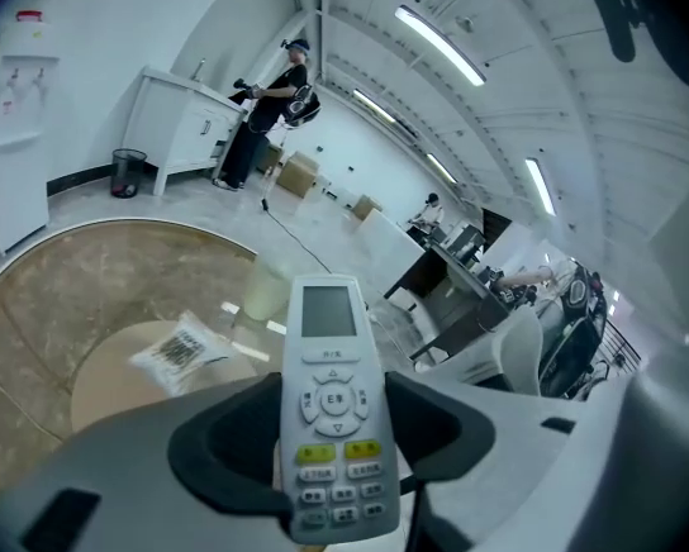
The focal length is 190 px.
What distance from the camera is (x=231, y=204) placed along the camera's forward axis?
1530 millimetres

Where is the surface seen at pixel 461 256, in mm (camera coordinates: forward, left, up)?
(1425, -942, 162)

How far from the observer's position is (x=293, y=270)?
0.30 m

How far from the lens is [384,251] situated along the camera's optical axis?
2784 mm

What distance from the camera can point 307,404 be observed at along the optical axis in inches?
3.08

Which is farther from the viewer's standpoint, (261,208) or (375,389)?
(261,208)

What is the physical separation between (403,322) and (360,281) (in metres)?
0.59

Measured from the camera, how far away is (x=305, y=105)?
4.898ft

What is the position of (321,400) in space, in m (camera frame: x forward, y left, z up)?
(0.080, 0.010, -0.059)

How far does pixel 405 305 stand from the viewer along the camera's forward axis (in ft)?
7.28

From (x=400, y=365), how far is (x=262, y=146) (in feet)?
8.61

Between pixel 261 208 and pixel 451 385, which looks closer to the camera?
pixel 451 385

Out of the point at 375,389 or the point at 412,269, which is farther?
the point at 412,269

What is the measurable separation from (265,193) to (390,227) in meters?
1.90

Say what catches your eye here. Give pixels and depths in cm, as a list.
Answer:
- white remote control [332, 404]: 7.9 cm

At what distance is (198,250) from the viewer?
334mm

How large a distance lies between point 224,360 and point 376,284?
203.4 cm

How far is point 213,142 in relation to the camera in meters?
1.28
